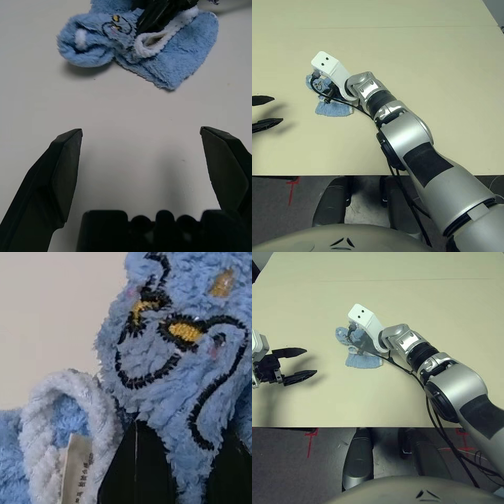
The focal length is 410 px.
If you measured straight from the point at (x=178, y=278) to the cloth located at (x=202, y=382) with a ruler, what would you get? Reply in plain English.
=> I'd say 2.7 cm.
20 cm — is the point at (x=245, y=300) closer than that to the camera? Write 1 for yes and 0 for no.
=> 1
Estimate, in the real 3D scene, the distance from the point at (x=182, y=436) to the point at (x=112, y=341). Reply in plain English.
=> Somewhere around 3.0 cm.
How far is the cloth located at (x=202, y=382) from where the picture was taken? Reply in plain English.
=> Estimated at 10.0 cm.
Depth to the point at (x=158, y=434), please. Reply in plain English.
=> 10.3 cm or so.
